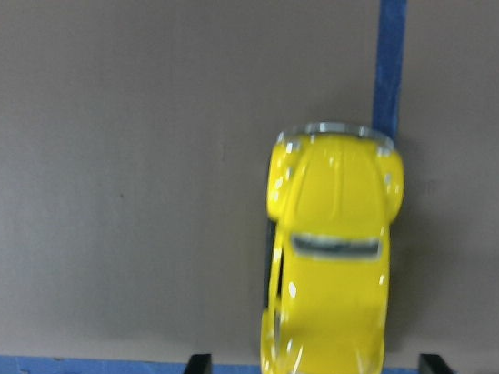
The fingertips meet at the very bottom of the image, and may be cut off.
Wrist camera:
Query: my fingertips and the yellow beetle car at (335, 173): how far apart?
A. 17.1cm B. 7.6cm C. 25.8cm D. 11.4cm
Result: B.
